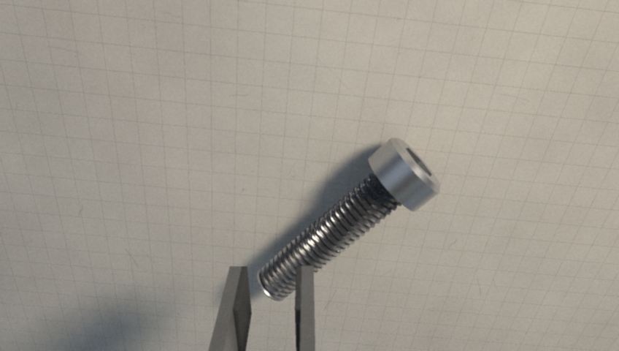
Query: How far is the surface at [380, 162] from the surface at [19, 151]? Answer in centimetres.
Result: 13.3 cm
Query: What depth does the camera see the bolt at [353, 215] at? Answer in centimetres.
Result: The bolt at [353, 215] sits about 14.2 cm away.
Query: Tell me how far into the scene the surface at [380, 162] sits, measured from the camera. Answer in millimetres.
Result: Roughly 134 mm from the viewpoint.
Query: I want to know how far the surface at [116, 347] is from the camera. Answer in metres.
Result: Depth: 0.202 m.
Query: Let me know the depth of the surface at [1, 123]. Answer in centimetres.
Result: It's about 14.7 cm away.
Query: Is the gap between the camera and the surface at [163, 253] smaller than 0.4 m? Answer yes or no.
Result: yes
